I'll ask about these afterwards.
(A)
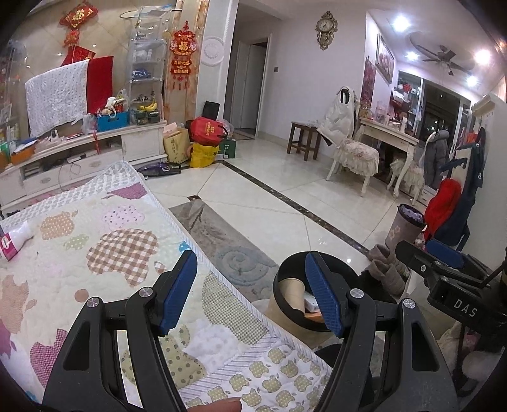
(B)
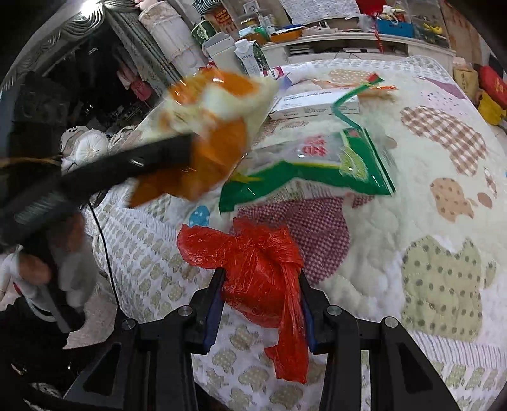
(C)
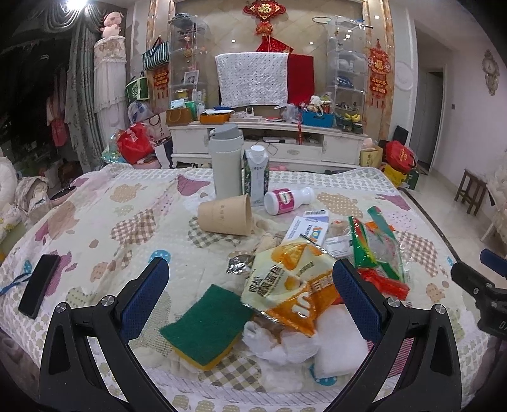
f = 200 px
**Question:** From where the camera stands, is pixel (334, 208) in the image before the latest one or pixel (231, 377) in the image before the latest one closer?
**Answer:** Pixel (231, 377) in the image before the latest one

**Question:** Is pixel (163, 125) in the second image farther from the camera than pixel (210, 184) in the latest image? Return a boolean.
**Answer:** False

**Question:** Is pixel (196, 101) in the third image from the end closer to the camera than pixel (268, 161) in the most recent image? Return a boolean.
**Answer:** False

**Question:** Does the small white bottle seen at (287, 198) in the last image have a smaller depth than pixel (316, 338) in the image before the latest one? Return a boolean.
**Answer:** False

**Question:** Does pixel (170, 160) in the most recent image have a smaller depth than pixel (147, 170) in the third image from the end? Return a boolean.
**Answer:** False

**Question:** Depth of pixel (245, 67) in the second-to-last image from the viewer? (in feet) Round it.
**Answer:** Approximately 1 ft

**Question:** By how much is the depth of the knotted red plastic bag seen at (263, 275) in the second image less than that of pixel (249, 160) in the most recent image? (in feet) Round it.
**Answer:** 1 ft

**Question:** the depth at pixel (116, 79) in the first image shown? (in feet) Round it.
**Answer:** Approximately 4 ft

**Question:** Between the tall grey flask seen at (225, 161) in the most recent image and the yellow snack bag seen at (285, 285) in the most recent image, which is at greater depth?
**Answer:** The tall grey flask

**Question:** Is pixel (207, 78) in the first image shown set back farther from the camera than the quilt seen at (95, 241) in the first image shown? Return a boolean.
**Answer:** True

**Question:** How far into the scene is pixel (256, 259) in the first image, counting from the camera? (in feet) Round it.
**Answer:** Approximately 3 ft

